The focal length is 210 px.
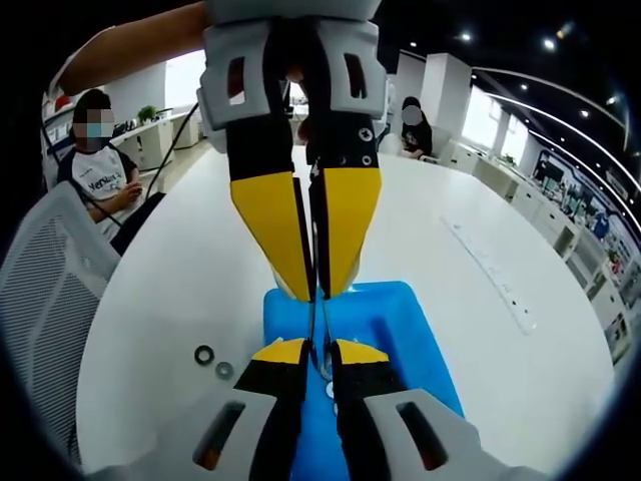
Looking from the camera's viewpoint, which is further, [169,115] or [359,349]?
[169,115]

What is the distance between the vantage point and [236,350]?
15.9cm

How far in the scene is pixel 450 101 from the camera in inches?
113.99

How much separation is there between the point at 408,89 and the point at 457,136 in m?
1.44

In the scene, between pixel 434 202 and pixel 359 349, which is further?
pixel 434 202

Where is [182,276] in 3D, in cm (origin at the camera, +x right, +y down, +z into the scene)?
(-16.5, 3.6, 20.9)

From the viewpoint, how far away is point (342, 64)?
2.48 inches

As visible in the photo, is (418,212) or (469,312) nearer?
(469,312)

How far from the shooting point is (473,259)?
30.1cm

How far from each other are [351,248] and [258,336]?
0.14 m

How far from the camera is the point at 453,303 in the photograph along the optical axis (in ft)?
0.74

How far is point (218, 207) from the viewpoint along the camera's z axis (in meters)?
0.33

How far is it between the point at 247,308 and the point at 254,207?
0.16 meters

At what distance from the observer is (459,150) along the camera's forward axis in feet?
8.69

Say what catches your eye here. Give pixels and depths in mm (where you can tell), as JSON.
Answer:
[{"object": "thin metal tweezers", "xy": [317, 263], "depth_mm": 80}, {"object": "mesh chair", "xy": [45, 291]}]

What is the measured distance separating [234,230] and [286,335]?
0.583ft

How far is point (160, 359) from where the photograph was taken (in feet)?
0.43

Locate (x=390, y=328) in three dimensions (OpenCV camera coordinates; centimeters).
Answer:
(6.3, 7.8, 18.2)
